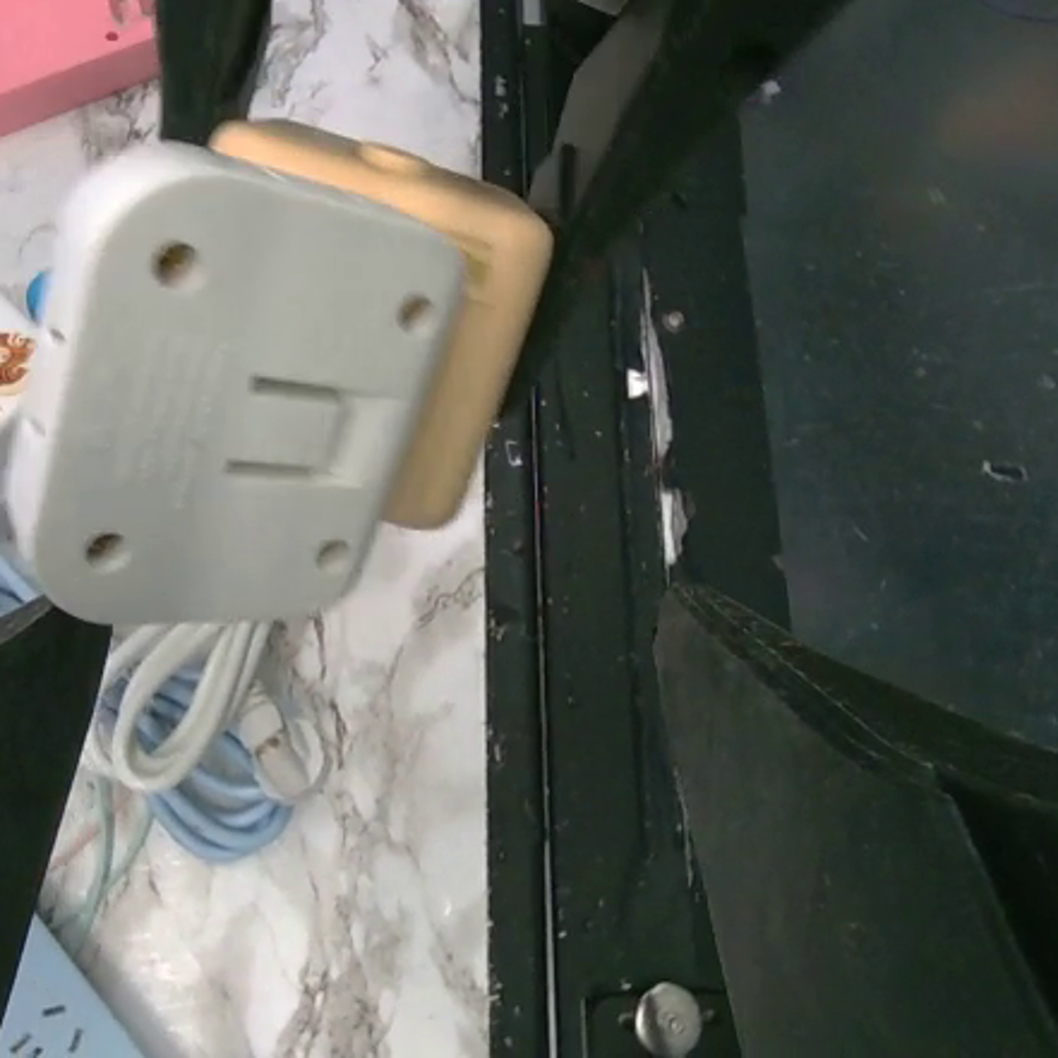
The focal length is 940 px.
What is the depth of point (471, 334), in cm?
15.2
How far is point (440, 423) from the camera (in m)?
0.157
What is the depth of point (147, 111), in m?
0.506
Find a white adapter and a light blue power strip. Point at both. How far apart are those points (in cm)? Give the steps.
White adapter: pixel (245, 320), depth ≈ 11.8 cm
Light blue power strip: pixel (53, 1016), depth ≈ 35.1 cm
Gap across the image ≈ 24.9 cm
Depth gap = 35.1 - 11.8 = 23.3 cm
Straight-line distance = sqrt(gap across the image^2 + depth gap^2) = sqrt(24.9^2 + 23.3^2) = 34.1 cm
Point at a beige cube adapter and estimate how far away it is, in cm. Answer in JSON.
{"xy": [497, 231], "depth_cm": 14.7}
